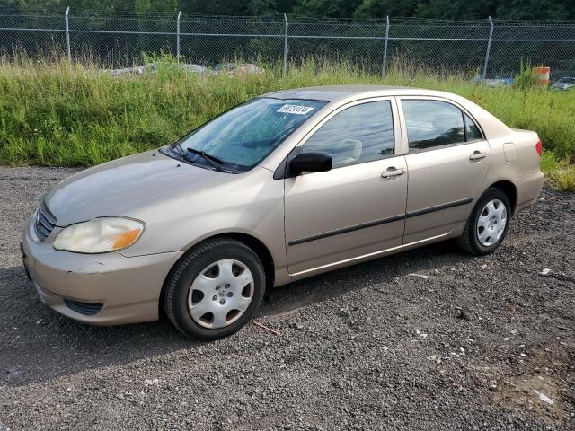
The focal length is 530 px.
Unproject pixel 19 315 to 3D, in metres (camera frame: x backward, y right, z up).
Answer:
(-3.72, -1.89, -0.70)

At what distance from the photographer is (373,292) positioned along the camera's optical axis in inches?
165

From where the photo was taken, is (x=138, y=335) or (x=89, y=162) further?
(x=89, y=162)

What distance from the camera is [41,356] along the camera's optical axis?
3.25 meters

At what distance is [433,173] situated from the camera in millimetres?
4312

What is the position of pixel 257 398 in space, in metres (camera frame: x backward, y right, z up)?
(-2.88, -0.16, -1.00)

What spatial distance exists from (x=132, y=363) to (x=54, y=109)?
723 cm

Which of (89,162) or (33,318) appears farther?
(89,162)

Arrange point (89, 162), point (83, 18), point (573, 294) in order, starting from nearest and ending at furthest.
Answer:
1. point (573, 294)
2. point (89, 162)
3. point (83, 18)

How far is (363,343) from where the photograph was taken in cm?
343

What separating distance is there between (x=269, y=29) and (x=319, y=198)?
50.7 ft

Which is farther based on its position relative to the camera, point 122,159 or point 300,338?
point 122,159

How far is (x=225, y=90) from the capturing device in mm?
10180

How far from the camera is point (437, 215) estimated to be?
4441 millimetres

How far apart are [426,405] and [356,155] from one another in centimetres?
189

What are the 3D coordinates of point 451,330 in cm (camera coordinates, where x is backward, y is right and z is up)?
(-361, 112, -79)

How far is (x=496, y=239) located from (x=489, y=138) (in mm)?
959

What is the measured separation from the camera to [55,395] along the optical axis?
2.89 metres

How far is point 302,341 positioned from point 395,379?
0.68m

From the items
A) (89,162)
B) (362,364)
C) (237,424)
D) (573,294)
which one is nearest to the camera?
(237,424)

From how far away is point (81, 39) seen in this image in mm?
14391

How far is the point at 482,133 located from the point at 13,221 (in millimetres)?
4896

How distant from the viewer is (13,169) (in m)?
8.09
